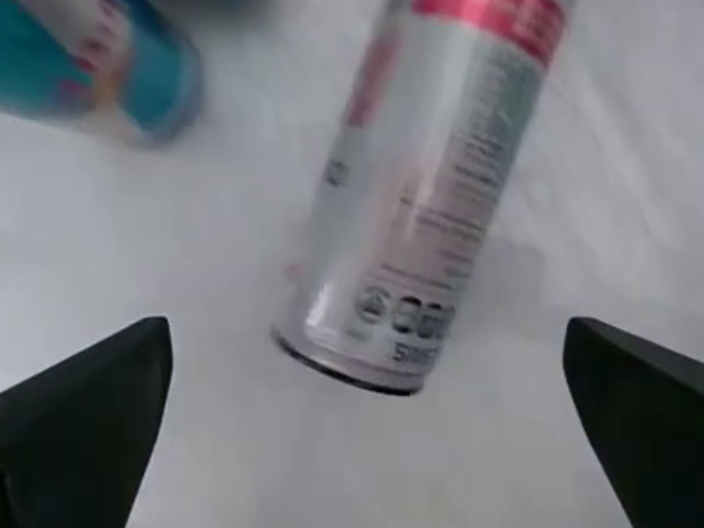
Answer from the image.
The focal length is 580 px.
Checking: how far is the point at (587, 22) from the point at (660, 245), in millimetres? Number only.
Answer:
86
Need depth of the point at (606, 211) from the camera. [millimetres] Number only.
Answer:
216
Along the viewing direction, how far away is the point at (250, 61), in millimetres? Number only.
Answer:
226
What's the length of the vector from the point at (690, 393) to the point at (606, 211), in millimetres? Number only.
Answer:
147
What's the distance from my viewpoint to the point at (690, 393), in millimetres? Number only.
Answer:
81
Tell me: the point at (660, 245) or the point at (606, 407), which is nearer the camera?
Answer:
point at (606, 407)
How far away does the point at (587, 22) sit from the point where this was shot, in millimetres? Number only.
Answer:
212
